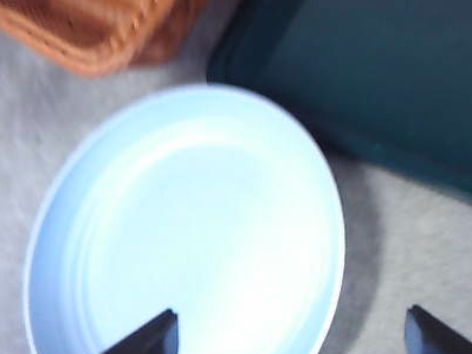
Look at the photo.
Point to any tray. (x=471, y=56)
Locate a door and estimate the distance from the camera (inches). I don't see any door in this image.
the plate at (x=188, y=262) less than 3.1 inches from the end effector fingertips
Yes or no? no
